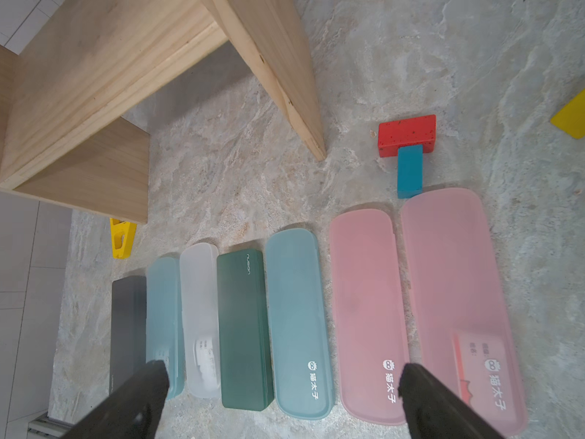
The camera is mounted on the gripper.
**Tell me the distance from the viewpoint to the spot at pixel (173, 37). I need it in millimetres. Tell me briefly.**
Depth: 194 millimeters.

**Between the spot at pixel (363, 82) and the spot at pixel (173, 37), how far is it, in millimetres? Tell me briefly.**
About 253 millimeters apart.

**Estimate the camera's range to the spot at pixel (138, 261). I need it in millimetres. Tell me briefly.**
The spot at pixel (138, 261) sits about 497 millimeters away.

**Is it the spot at pixel (363, 82) or the spot at pixel (478, 398) that's farther from the camera? Tell me briefly.**
That would be the spot at pixel (363, 82).

**The spot at pixel (480, 174): less than 100 millimeters from camera? Write 1 for yes and 0 for no.**
0

**How much distance separates the camera from the spot at pixel (398, 362), in millimetres? Tell me briefly.**
Its depth is about 268 millimeters.

**Camera distance of the spot at pixel (452, 107), in millimetres? Tell me briefly.**
Depth: 301 millimeters.

